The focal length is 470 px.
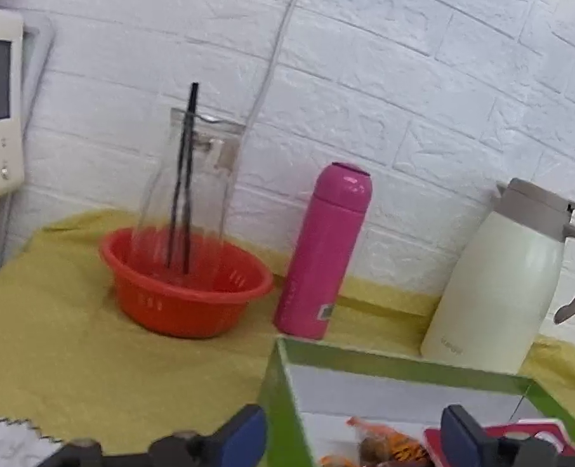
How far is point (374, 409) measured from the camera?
0.396 m

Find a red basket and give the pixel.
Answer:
[184, 284]

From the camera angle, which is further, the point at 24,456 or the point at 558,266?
the point at 558,266

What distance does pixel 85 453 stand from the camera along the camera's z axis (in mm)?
85

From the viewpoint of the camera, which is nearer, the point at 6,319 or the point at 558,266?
the point at 6,319

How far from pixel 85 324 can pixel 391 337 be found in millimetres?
378

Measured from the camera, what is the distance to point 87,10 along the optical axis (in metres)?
0.522

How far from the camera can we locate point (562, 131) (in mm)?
564

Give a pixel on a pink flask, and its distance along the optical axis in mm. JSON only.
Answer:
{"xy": [323, 252], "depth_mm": 514}

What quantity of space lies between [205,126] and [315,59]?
20.2cm

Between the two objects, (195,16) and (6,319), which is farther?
(195,16)

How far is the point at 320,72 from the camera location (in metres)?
0.551

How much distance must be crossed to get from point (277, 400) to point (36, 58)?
0.513 m

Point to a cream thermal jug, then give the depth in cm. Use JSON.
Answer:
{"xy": [508, 278], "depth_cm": 49.7}

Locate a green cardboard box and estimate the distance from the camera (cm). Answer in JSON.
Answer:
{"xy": [292, 436], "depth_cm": 27.1}

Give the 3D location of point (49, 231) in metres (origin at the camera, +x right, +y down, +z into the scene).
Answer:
(-0.316, -0.012, 0.570)

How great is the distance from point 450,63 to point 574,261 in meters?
0.348

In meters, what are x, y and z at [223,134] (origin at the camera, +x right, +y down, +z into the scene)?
(-0.060, -0.090, 0.425)

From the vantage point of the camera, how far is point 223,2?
0.526m

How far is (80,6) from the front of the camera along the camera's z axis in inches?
20.46

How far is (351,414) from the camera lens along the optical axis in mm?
394
